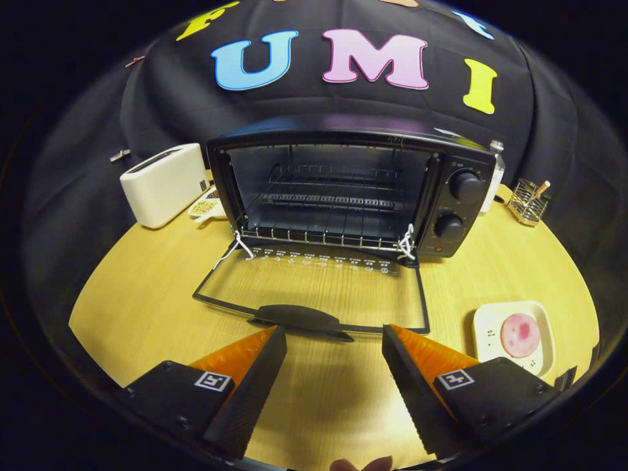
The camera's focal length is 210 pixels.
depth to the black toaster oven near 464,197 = 0.190 m
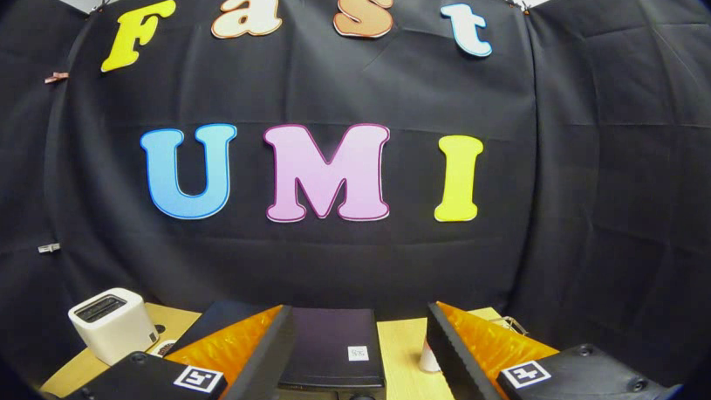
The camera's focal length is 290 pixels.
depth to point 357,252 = 0.888 m
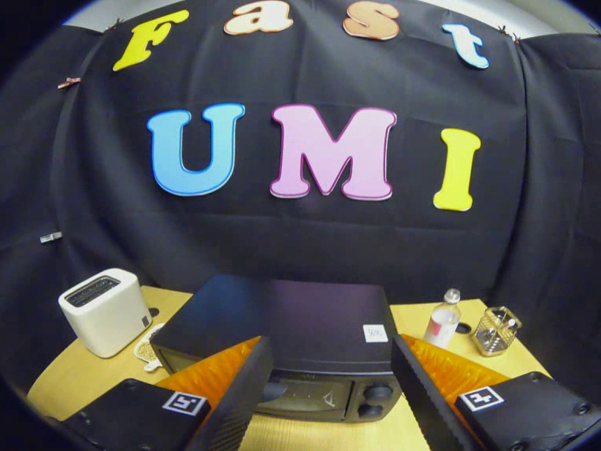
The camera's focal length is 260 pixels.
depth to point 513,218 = 0.742 m
